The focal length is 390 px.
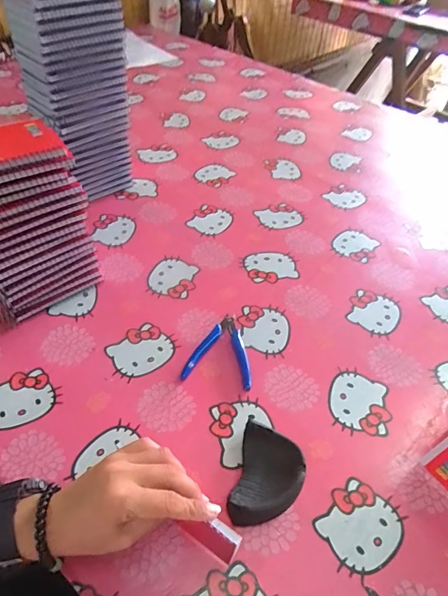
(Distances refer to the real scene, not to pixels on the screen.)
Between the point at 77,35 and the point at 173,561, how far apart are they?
66.7cm

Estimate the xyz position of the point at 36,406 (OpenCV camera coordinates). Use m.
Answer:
(-0.216, 0.129, 0.432)

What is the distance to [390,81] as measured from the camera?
2.17 m

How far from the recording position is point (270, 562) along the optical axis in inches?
12.95

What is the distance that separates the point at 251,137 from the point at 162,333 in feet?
1.99

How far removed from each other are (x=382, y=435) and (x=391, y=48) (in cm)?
214.5

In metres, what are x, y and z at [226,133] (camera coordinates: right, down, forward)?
(0.005, -0.364, 0.956)

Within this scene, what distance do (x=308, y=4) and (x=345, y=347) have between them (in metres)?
2.20

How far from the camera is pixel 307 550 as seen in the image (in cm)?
33.7

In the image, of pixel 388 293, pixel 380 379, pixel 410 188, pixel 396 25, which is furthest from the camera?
pixel 396 25

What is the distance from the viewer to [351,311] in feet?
1.86

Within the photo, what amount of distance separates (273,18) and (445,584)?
234.6 cm

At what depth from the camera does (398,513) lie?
36.5 cm

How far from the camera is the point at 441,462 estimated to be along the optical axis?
1.247 feet

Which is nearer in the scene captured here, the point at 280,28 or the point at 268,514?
the point at 268,514

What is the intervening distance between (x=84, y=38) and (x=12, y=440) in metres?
0.55

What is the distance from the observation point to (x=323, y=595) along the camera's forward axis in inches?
12.27

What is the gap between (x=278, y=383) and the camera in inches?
18.49

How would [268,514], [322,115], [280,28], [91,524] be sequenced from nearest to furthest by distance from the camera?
[91,524], [268,514], [322,115], [280,28]

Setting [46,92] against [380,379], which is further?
[46,92]

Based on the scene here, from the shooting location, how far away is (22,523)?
0.896 ft

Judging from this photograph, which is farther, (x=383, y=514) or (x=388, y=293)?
(x=388, y=293)

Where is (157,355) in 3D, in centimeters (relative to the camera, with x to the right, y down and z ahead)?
(-8.6, 7.9, 49.1)
